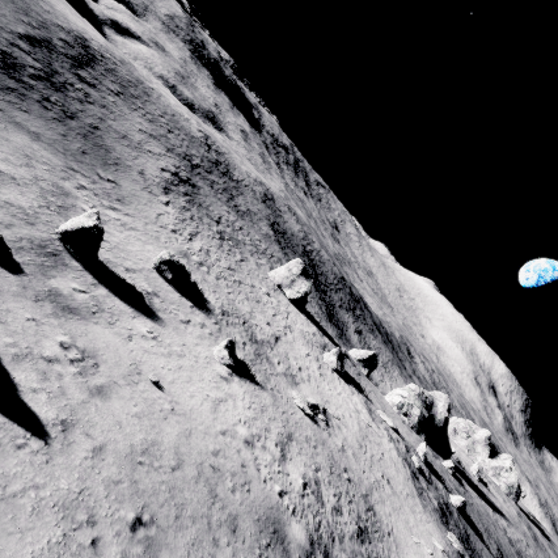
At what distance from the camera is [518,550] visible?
60.8 meters

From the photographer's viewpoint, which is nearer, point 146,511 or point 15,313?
point 146,511

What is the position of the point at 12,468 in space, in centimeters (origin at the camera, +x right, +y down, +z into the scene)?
(-531, 374, 817)

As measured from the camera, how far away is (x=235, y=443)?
17213mm

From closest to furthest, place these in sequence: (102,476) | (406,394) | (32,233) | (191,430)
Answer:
1. (102,476)
2. (191,430)
3. (32,233)
4. (406,394)

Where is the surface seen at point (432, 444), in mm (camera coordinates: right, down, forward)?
(21504, 23277, 62140)

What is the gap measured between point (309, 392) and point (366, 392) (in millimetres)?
19401

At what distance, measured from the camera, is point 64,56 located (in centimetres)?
4355

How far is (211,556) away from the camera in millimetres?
11064

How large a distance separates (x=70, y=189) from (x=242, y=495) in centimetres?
2328

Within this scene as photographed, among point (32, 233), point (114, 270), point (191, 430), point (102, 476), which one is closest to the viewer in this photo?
point (102, 476)

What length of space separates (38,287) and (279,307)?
34.7 m

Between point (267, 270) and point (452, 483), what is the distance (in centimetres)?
3433

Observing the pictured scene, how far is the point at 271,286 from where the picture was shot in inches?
2096

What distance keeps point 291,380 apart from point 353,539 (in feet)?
42.9

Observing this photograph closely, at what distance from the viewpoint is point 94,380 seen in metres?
12.8

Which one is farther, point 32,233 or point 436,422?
point 436,422

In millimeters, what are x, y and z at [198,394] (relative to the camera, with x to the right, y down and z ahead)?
(-3546, 4968, 18180)

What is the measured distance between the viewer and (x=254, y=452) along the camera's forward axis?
1798 centimetres

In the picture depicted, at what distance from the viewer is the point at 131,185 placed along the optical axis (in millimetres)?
39242

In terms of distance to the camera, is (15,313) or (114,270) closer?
(15,313)

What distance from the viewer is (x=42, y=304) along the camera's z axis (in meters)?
14.0

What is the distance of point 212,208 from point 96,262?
1423 inches
